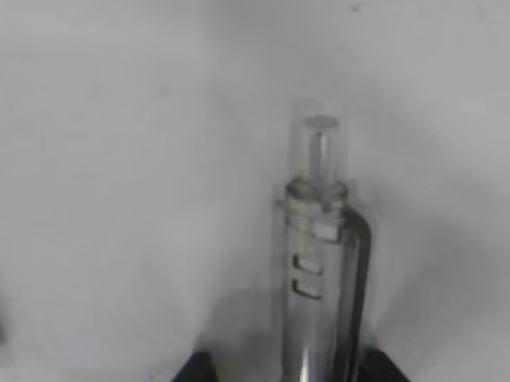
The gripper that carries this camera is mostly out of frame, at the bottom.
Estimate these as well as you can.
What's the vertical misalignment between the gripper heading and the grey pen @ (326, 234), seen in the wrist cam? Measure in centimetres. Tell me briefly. Nudge it 3.6 centimetres up.
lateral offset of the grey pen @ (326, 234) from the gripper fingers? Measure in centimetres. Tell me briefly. Something like 0.7 centimetres right.
